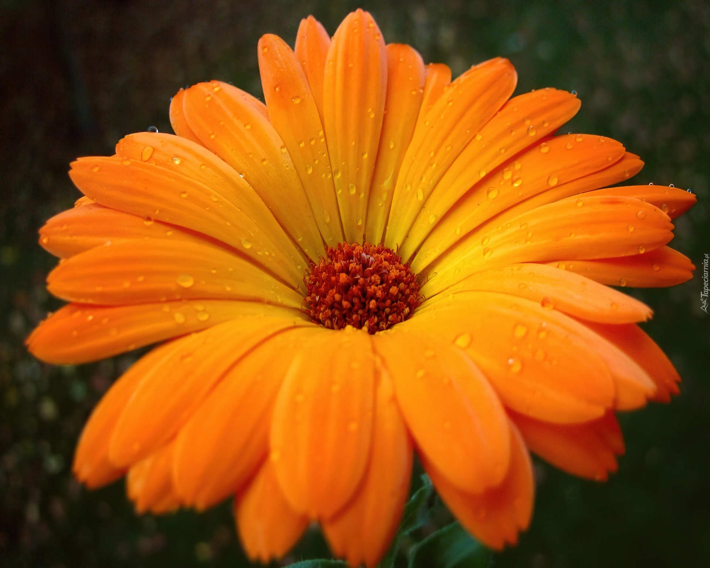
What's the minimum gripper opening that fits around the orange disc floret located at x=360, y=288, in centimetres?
1.5 cm
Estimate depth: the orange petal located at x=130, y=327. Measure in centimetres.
7.6 cm
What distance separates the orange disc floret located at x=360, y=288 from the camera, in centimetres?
10.3 cm
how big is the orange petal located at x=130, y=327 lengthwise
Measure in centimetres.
2.6 cm
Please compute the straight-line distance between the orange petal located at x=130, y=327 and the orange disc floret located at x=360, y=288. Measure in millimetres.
35 mm
